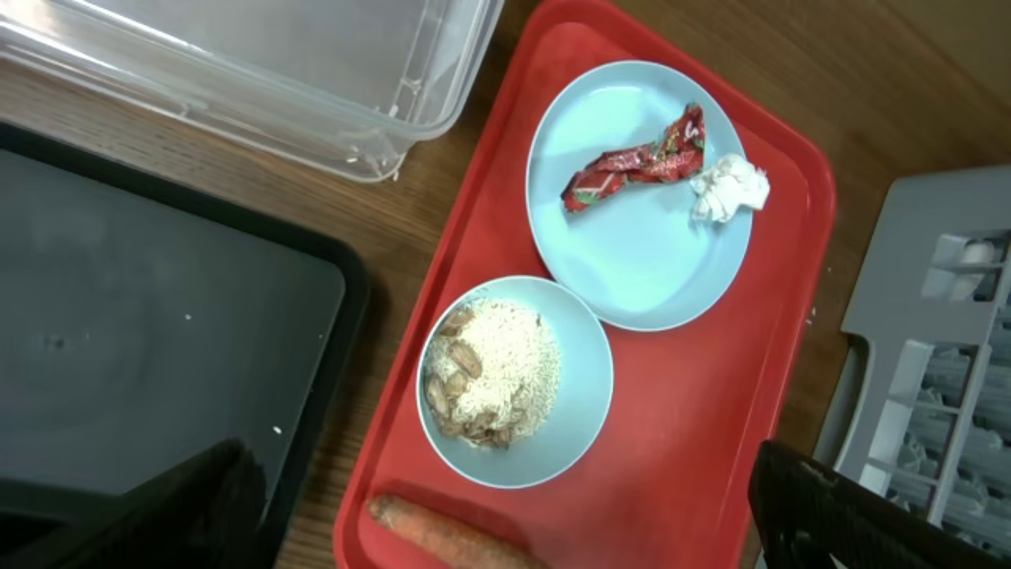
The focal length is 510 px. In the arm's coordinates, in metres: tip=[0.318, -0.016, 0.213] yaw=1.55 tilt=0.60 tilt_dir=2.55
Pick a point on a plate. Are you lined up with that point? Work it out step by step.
Plate: pixel (648, 263)
Spot straight below the gripper: (374, 353)
Gap right in the image ≈ 0.191 m
Gap up in the image ≈ 0.061 m
Image right, in the arm's axes = (cos(yaw), sin(yaw)) = (cos(1.55), sin(1.55)) = (0.021, 1.000)
Image up, in the arm's axes = (-sin(yaw), cos(yaw)) = (-1.000, 0.021)
Move = gap right × image right + gap up × image up = 0.191 × (0.021, 1.000) + 0.061 × (-1.000, 0.021) = (-0.057, 0.192) m
Goal = tip + move = (0.318, -0.016) + (-0.057, 0.192) = (0.261, 0.176) m
Distance to move = √((-0.057)² + 0.192²) = 0.200 m
Lined up (within 0.02 m)? 0.200 ≥ 0.02, so no
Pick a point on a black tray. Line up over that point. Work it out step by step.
Black tray: pixel (48, 503)
Spot straight below the gripper: (374, 353)
Gap right in the image ≈ -0.155 m
Gap up in the image ≈ -0.069 m
Image right, in the arm's axes = (cos(yaw), sin(yaw)) = (cos(1.55), sin(1.55)) = (0.021, 1.000)
Image up, in the arm's axes = (-sin(yaw), cos(yaw)) = (-1.000, 0.021)
Move = gap right × image right + gap up × image up = -0.155 × (0.021, 1.000) + (-0.069) × (-1.000, 0.021) = (0.066, -0.156) m
Goal = tip + move = (0.318, -0.016) + (0.066, -0.156) = (0.384, -0.172) m
Distance to move = √(0.066² + (-0.156)²) = 0.169 m
Already lined up (within 0.02 m)? 0.169 ≥ 0.02, so no
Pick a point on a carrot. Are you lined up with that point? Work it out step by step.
Carrot: pixel (436, 536)
Spot straight below the gripper: (374, 353)
Gap right in the image ≈ 0.034 m
Gap up in the image ≈ -0.105 m
Image right, in the arm's axes = (cos(yaw), sin(yaw)) = (cos(1.55), sin(1.55)) = (0.021, 1.000)
Image up, in the arm's axes = (-sin(yaw), cos(yaw)) = (-1.000, 0.021)
Move = gap right × image right + gap up × image up = 0.034 × (0.021, 1.000) + (-0.105) × (-1.000, 0.021) = (0.106, 0.032) m
Goal = tip + move = (0.318, -0.016) + (0.106, 0.032) = (0.424, 0.016) m
Distance to move = √(0.106² + 0.032²) = 0.111 m
Lined up (within 0.02 m)? 0.111 ≥ 0.02, so no
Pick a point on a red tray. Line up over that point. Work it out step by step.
Red tray: pixel (643, 508)
Spot straight below the gripper: (374, 353)
Gap right in the image ≈ 0.193 m
Gap up in the image ≈ -0.117 m
Image right, in the arm's axes = (cos(yaw), sin(yaw)) = (cos(1.55), sin(1.55)) = (0.021, 1.000)
Image up, in the arm's axes = (-sin(yaw), cos(yaw)) = (-1.000, 0.021)
Move = gap right × image right + gap up × image up = 0.193 × (0.021, 1.000) + (-0.117) × (-1.000, 0.021) = (0.121, 0.191) m
Goal = tip + move = (0.318, -0.016) + (0.121, 0.191) = (0.439, 0.175) m
Distance to move = √(0.121² + 0.191²) = 0.226 m
Already lined up (within 0.02 m)? 0.226 ≥ 0.02, so no
